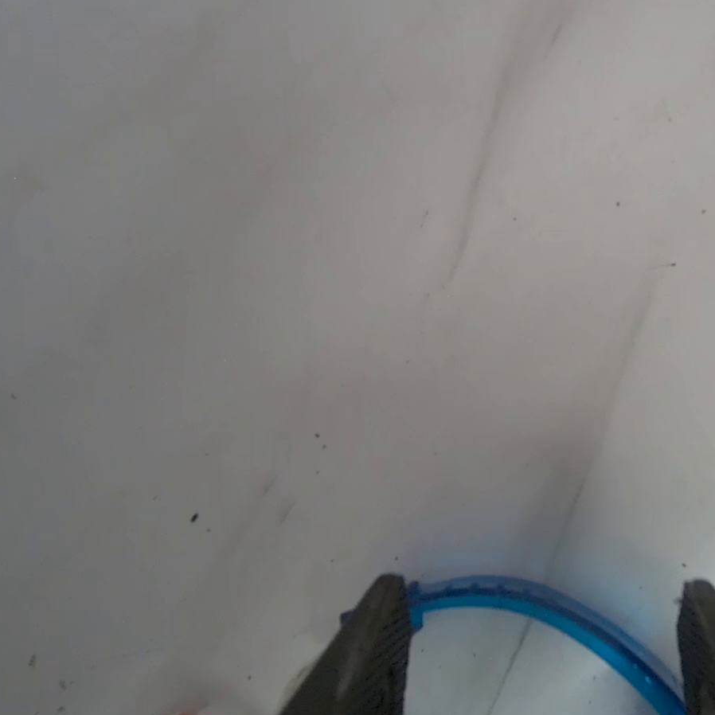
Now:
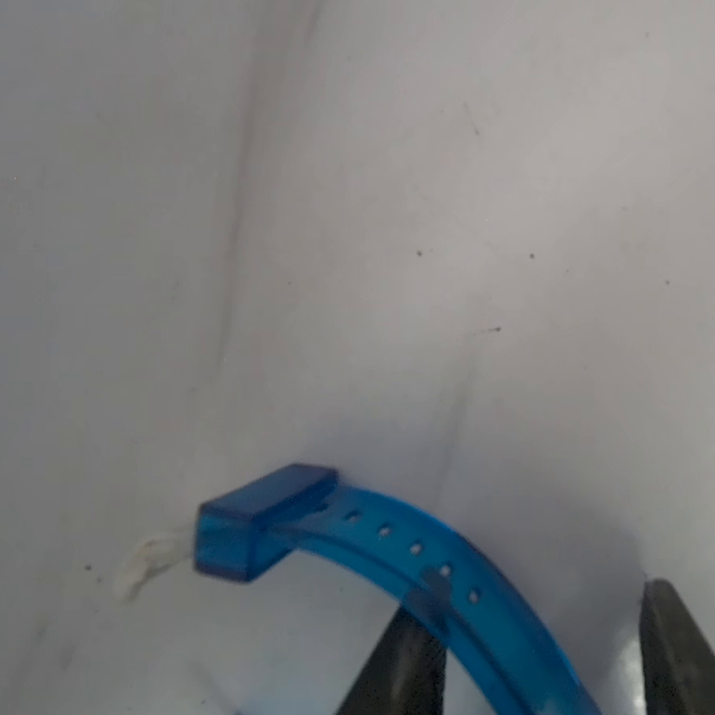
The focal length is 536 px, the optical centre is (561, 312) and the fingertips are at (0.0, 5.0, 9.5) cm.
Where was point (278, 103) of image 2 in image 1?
[521, 90]
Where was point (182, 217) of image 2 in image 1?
[438, 165]
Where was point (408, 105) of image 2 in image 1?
[619, 98]
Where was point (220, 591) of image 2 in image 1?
[420, 461]
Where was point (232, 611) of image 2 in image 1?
[423, 480]
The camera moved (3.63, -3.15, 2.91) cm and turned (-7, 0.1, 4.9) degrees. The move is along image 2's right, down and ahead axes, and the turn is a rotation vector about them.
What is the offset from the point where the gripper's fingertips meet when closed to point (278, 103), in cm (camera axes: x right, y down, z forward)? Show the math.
In image 1: (521, 90)
Lens distortion: small
Corrected for the turn = (521, 90) rotated by (7, -0.1, -4.9) degrees = (495, 13)
Parallax in x = 495 - 278 = 217 px
Pixels from centre = 495 - 561 = -66 px
Depth = (focal length × move right - pixels from centre × move ahead) / parallax = (536 × 3.63 - (-66) × 2.91) / 217 = (1945.68 - (-192.06)) / 217 = 2137.74 / 217 = 9.9 cm
Right of the camera ≈ -5.2 cm
Down from the camera ≈ -3.6 cm
From the fingertips = (right, down, depth) - fingertips = (-5.2, -3.6, 9.9) - (0.0, 5.0, 9.5) = (-5.2, -8.6, 0.4) cm
Would closing now pinch that exact spot? no
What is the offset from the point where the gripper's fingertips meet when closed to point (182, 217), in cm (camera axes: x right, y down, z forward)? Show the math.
In image 1: (438, 165)
Lens distortion: small
Corrected for the turn = (438, 165) rotated by (7, -0.1, -4.9) degrees = (416, 104)
Parallax in x = 416 - 182 = 234 px
Pixels from centre = 416 - 561 = -145 px
Depth = (focal length × move right - pixels from centre × move ahead) / parallax = (536 × 3.63 - (-145) × 2.91) / 234 = (1945.68 - (-421.95)) / 234 = 2367.63 / 234 = 10.1 cm
Right of the camera = (x - centre x) × depth / focal length = (182 - 561) × 10.1 / 536 = -7.1 cm
Down from the camera = (y - centre y) × depth / focal length = (217 - 312) × 10.1 / 536 = -1.8 cm
From the fingertips = (right, down, depth) - fingertips = (-7.1, -1.8, 10.1) - (0.0, 5.0, 9.5) = (-7.1, -6.8, 0.6) cm
Would closing now pinch that exact spot? no
